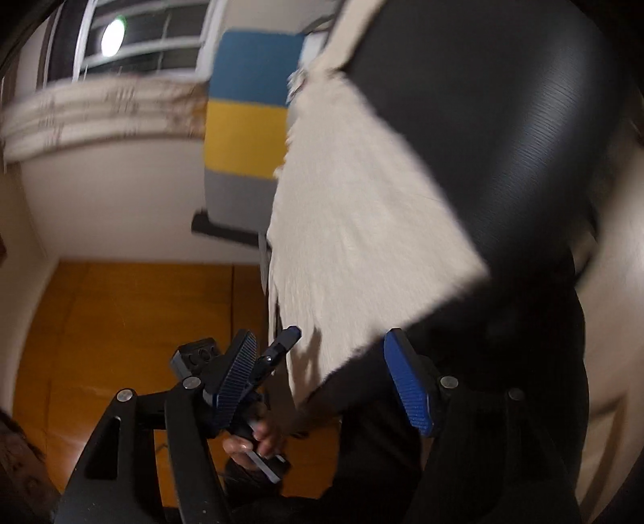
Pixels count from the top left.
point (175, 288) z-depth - 63.9in
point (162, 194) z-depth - 54.3in
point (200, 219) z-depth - 57.3in
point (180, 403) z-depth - 2.5in
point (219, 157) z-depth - 43.0in
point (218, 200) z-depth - 50.5in
